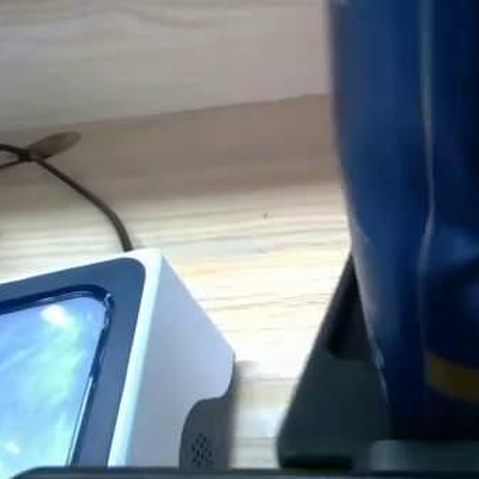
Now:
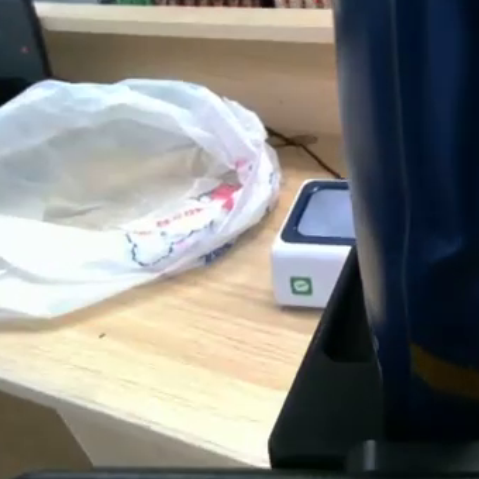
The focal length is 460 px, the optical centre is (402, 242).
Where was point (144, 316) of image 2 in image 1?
out of view
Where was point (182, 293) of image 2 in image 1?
out of view
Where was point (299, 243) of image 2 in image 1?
out of view
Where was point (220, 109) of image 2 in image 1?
out of view
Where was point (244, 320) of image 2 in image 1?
out of view
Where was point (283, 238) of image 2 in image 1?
out of view
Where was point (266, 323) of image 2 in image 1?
out of view
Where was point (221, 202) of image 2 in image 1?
out of view
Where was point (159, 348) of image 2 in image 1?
out of view
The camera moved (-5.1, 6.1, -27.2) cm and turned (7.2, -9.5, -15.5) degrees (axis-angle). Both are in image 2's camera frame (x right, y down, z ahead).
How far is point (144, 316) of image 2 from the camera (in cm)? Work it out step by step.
Same point in image 1: out of view, so can't triangulate
Estimated depth: about 39.7 cm
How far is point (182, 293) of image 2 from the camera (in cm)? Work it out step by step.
Same point in image 1: out of view, so can't triangulate
Estimated depth: about 41.9 cm
